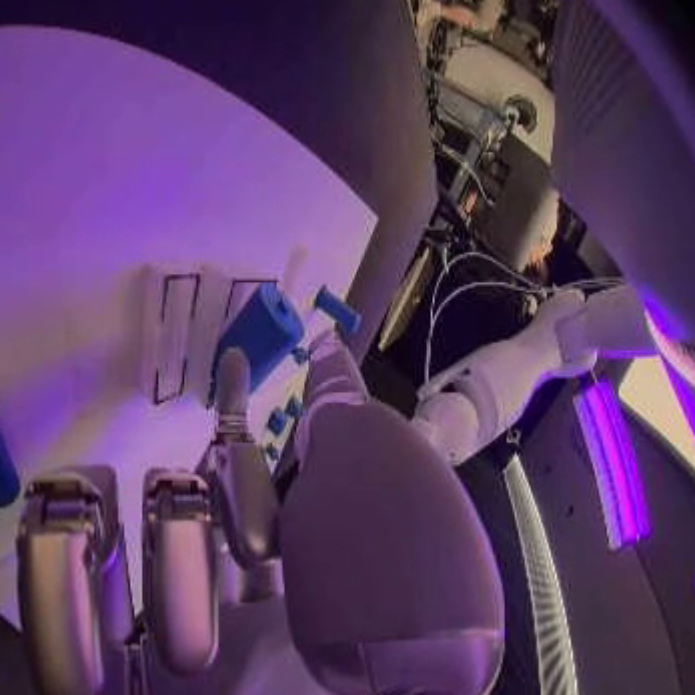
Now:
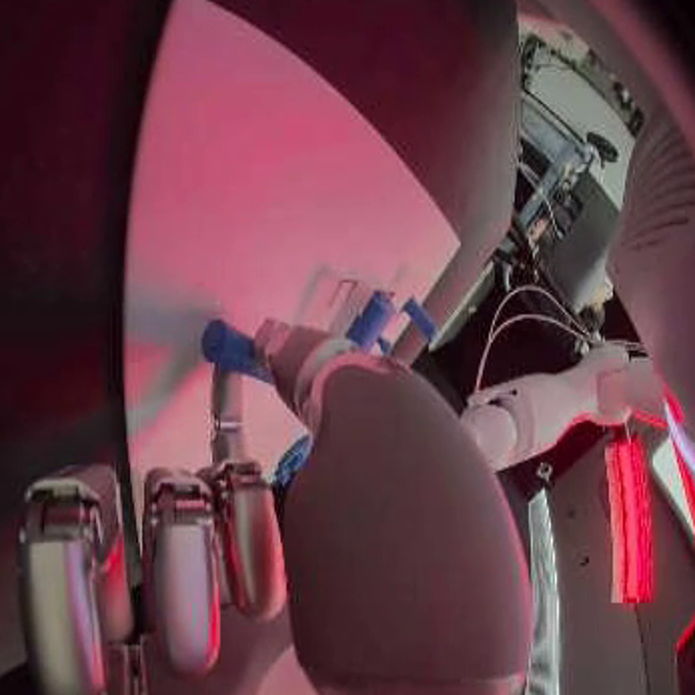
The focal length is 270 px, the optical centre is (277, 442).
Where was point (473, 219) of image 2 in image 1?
[388, 186]
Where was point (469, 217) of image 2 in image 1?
[382, 183]
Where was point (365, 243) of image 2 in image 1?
[213, 222]
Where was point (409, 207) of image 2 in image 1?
[277, 163]
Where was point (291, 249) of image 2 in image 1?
[72, 259]
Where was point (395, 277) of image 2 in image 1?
[291, 263]
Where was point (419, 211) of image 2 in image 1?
[297, 170]
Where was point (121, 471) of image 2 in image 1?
out of view
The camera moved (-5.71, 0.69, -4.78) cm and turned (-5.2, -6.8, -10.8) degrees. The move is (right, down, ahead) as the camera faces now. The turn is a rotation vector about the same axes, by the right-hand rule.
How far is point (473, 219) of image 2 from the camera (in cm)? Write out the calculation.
Same point in image 1: (388, 186)
Lens distortion: too large to triangulate
Estimated depth ≈ 25.2 cm
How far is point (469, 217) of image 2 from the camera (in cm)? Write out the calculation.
Same point in image 1: (382, 183)
Lens distortion: too large to triangulate
Estimated depth ≈ 23.9 cm
